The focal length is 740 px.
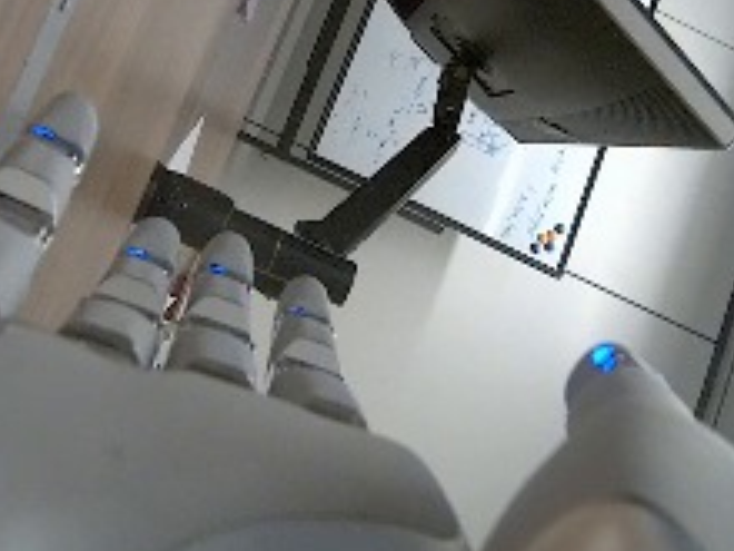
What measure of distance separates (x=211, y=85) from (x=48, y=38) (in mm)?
474

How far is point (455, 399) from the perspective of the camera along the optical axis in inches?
90.85

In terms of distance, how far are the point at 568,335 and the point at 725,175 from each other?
72.1cm

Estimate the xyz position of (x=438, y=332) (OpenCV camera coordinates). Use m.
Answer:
(0.217, 0.151, 2.301)

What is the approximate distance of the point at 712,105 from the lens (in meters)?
0.643

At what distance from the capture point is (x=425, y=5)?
33.17 inches

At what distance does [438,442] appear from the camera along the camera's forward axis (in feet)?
7.552

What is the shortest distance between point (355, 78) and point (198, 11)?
1.590 m

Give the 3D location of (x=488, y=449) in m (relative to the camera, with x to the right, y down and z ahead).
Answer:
(0.366, 0.475, 2.320)

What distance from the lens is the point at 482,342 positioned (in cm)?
231.7

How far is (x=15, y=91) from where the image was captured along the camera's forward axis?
243mm

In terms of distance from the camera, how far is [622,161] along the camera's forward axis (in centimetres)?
237.2

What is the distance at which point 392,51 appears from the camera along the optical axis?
203.4 cm

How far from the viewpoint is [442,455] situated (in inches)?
90.66

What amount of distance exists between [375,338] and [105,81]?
1.967m

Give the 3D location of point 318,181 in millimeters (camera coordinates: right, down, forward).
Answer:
(-155, -279, 2300)
